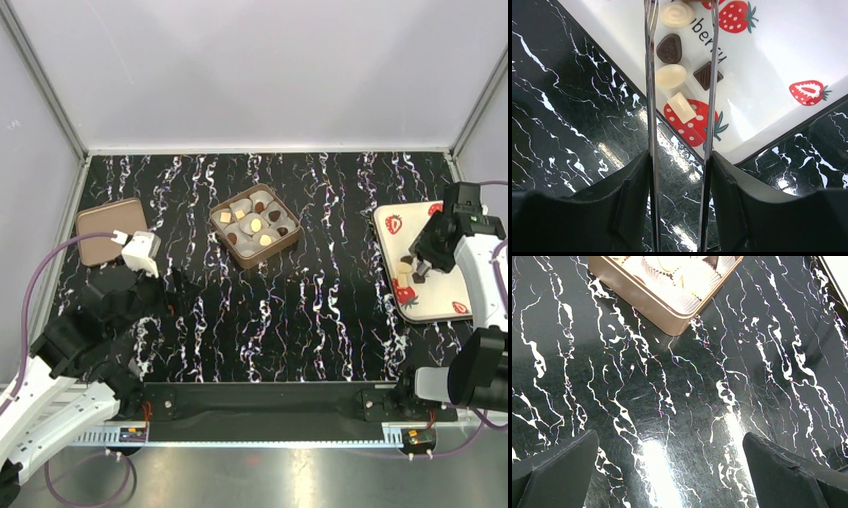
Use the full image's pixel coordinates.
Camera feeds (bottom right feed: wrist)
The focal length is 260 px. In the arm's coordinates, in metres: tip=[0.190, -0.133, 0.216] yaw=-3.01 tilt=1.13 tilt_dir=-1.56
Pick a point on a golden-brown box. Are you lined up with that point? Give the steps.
Golden-brown box: pixel (647, 304)
Going straight down, the gripper lands at: (632, 455)
Offset right in the picture ≈ 0.007 m
Offset up in the picture ≈ 0.210 m
Picture right, in the arm's axes = (cos(yaw), sin(yaw)) = (cos(-3.01), sin(-3.01)) = (-0.991, -0.131)
Picture up, in the arm's axes = (-sin(yaw), cos(yaw)) = (0.131, -0.991)
Move = offset right × picture right + offset up × picture up = 0.007 × (-0.991, -0.131) + 0.210 × (0.131, -0.991) = (0.021, -0.209) m
Target = tip + move = (0.190, -0.133) + (0.021, -0.209) = (0.211, -0.342) m
Distance to move = √(0.021² + (-0.209)²) = 0.210 m
Lined up (within 0.02 m)? 0.210 ≥ 0.02, so no
